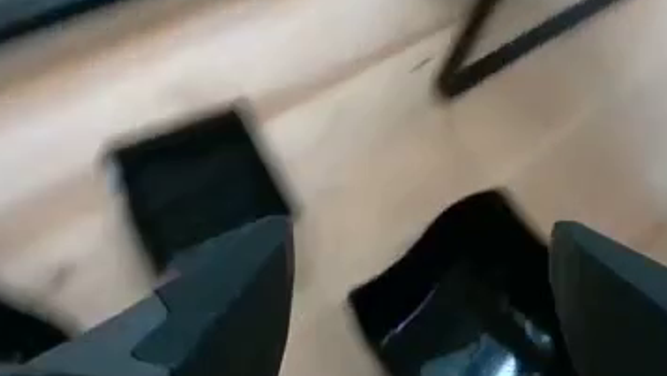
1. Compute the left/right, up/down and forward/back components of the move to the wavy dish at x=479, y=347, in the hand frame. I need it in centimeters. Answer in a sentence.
I can touch the wavy dish at x=479, y=347 with my fingertips by moving 3.0 cm to the right, 10.8 cm down and 11.0 cm forward.
